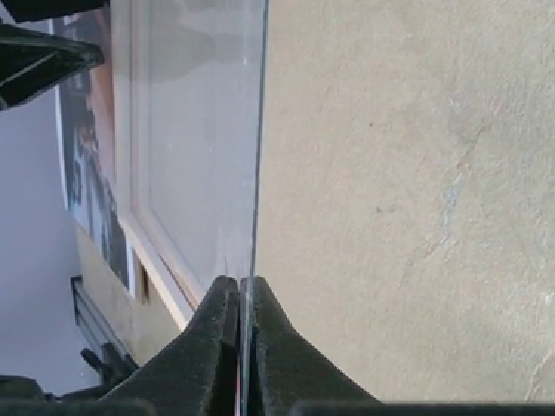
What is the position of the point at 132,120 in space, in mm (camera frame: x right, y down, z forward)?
(-108, -65, 474)

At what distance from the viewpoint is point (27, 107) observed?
782 millimetres

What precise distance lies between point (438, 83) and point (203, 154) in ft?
0.643

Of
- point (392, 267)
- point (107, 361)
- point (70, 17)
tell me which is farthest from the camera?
point (107, 361)

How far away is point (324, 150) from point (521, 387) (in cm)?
11.4

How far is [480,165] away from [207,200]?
8.45 inches

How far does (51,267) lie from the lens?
841 millimetres

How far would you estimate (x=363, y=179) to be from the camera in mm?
232

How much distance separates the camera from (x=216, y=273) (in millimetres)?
377

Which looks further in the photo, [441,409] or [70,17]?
[70,17]

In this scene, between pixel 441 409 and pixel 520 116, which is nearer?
pixel 441 409

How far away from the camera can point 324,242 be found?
0.263m

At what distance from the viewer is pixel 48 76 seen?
456mm

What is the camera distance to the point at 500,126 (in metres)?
0.174

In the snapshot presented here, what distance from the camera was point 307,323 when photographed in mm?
287

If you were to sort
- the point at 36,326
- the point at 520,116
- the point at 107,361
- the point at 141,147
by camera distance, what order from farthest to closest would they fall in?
the point at 36,326 → the point at 107,361 → the point at 141,147 → the point at 520,116

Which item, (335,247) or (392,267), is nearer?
(392,267)

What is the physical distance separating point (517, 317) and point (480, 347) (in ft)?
0.062

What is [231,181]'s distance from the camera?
337mm

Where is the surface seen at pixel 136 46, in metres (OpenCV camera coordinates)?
(-0.098, -0.112, 0.445)

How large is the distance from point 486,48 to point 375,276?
0.304 ft

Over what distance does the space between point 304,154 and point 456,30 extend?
9.7 cm

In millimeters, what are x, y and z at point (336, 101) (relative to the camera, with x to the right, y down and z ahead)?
(22, -39, 241)
